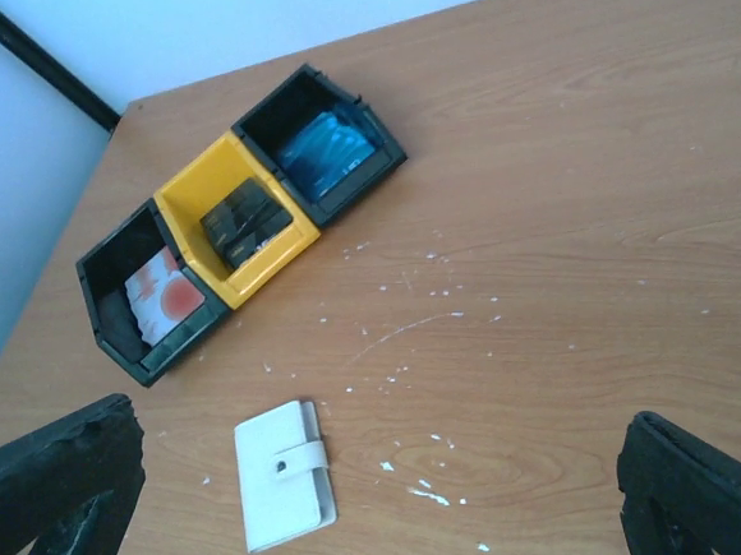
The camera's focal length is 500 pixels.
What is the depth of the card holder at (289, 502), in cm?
40.8
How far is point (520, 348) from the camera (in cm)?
40.5
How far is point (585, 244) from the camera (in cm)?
42.7
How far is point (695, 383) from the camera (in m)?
0.344
